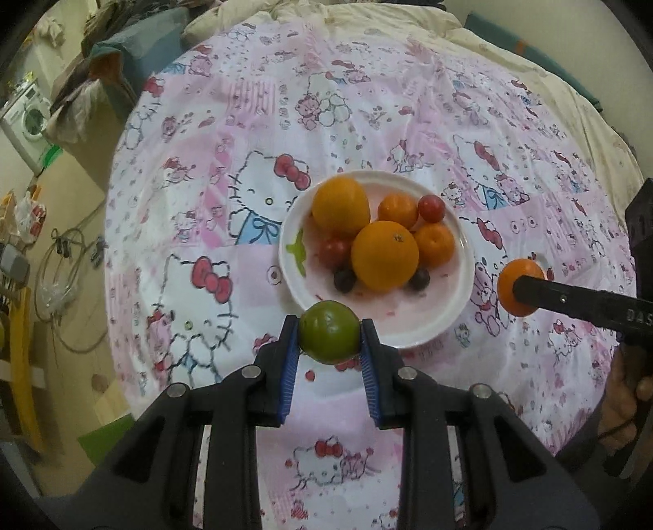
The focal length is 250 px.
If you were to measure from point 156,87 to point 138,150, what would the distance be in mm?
112

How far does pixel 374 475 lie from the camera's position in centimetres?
16.1

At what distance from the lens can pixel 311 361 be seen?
208mm

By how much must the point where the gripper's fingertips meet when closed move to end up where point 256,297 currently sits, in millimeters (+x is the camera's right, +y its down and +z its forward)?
(-64, -3, 88)

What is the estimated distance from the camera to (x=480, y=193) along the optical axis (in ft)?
0.965

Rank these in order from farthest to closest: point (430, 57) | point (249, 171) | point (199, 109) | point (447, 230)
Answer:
1. point (430, 57)
2. point (199, 109)
3. point (249, 171)
4. point (447, 230)

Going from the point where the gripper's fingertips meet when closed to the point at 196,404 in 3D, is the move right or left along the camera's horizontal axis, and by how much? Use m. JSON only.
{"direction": "left", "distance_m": 0.042}

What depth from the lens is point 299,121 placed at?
323 mm

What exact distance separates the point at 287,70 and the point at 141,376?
0.517m

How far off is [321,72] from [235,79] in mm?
152

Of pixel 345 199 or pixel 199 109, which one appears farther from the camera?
pixel 199 109

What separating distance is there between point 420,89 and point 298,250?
0.404m

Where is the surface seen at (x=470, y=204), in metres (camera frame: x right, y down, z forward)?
(0.181, -0.074, 0.279)

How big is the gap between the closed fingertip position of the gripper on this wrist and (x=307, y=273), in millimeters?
108

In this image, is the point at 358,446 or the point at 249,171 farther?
the point at 249,171

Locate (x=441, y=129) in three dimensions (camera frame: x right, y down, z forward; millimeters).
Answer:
(186, -217, 342)

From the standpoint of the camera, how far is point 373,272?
211 millimetres

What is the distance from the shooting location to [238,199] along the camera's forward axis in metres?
0.252

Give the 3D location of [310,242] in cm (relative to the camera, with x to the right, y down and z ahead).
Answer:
(-1.8, -2.0, 25.2)

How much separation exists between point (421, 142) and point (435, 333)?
0.279m

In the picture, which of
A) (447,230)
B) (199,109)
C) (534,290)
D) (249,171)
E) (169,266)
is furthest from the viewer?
(199,109)

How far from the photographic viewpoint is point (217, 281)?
21.5cm

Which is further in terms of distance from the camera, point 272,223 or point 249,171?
point 249,171

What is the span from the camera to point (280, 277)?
22.8cm

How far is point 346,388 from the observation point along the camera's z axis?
0.199 metres

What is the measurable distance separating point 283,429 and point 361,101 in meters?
0.463

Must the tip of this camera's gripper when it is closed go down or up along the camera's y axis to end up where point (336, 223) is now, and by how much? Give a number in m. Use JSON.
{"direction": "up", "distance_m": 0.070}
